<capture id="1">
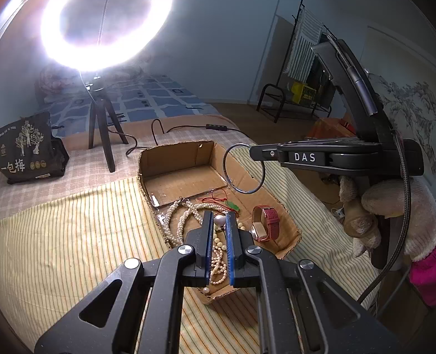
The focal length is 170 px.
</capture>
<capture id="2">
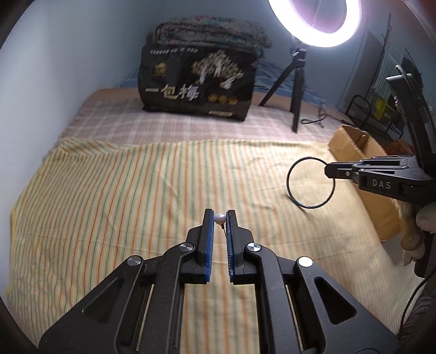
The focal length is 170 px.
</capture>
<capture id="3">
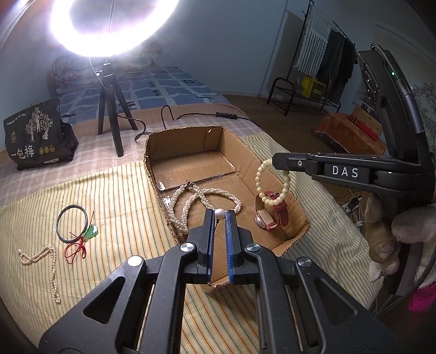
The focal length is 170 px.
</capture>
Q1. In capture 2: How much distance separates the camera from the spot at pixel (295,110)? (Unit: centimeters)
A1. approx. 34.9 centimetres

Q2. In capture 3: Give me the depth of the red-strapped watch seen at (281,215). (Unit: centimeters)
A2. approx. 21.0 centimetres

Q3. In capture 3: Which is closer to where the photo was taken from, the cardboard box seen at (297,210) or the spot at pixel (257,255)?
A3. the spot at pixel (257,255)

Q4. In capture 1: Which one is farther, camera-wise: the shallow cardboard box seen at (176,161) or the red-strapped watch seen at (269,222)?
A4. the shallow cardboard box

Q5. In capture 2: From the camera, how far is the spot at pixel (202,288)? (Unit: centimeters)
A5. approx. 13.0 centimetres

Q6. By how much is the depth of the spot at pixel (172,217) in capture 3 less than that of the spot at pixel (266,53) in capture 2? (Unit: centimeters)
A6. 105.7 centimetres

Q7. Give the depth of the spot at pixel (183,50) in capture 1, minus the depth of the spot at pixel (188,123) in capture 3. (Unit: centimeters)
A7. 81.0 centimetres

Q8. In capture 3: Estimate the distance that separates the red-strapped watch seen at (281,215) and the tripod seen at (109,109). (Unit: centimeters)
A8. approx. 37.1 centimetres

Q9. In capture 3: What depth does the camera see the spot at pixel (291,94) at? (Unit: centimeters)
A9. approx. 155.2 centimetres

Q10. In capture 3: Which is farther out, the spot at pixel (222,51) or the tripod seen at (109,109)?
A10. the spot at pixel (222,51)

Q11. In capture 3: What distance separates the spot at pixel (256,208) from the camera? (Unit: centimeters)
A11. approx. 26.1 centimetres

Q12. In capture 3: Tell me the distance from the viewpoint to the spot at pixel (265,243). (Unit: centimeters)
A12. approx. 22.9 centimetres

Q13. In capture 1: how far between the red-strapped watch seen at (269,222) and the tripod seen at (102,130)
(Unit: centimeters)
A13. approx. 35.6 centimetres

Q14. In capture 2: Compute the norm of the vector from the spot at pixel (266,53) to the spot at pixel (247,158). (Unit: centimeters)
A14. approx. 155.0 centimetres

